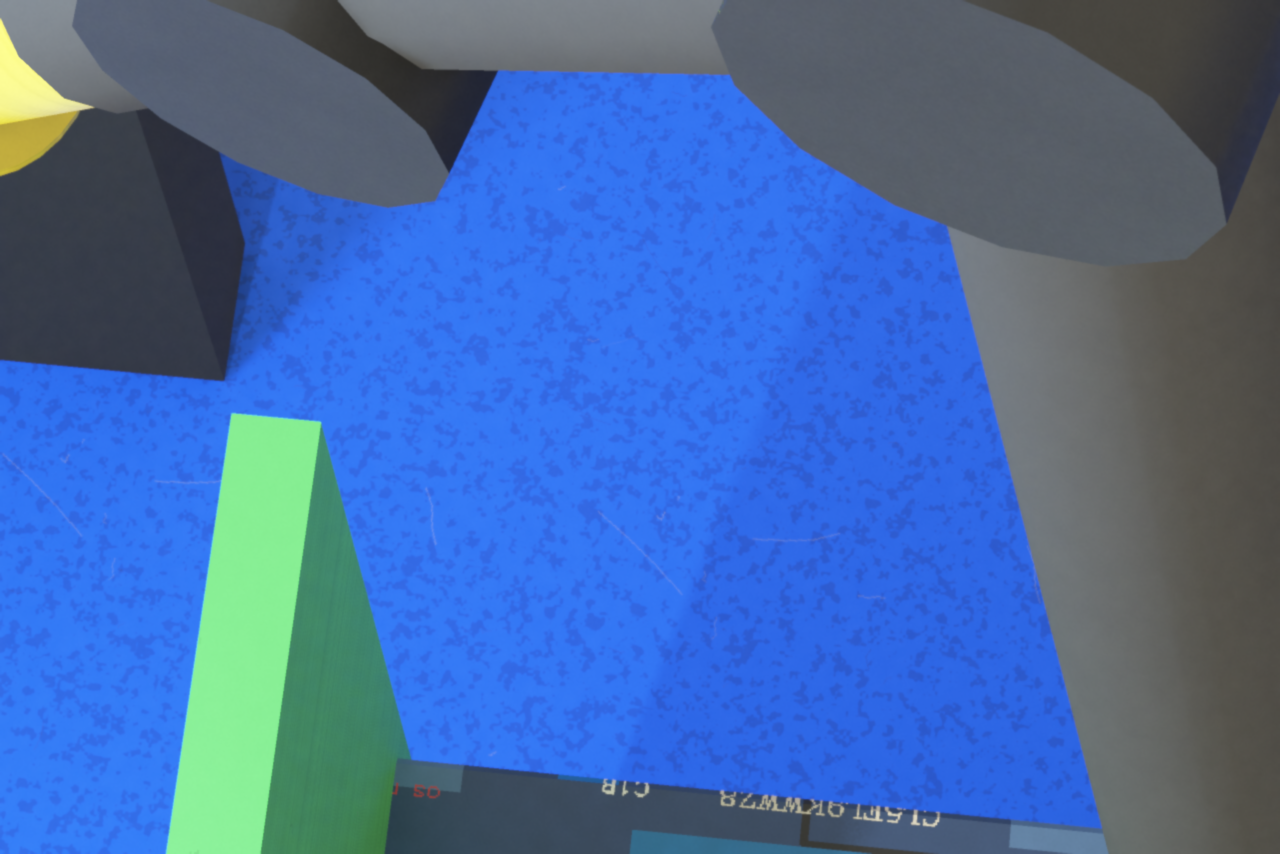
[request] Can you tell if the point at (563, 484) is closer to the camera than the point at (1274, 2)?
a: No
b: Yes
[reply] a
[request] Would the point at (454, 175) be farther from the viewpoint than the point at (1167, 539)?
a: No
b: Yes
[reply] b
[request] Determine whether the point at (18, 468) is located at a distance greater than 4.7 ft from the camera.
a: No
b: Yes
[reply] b
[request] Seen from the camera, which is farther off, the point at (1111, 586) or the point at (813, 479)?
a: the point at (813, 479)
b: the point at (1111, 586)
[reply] a
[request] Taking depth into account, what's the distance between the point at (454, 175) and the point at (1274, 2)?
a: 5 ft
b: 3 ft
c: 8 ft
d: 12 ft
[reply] a
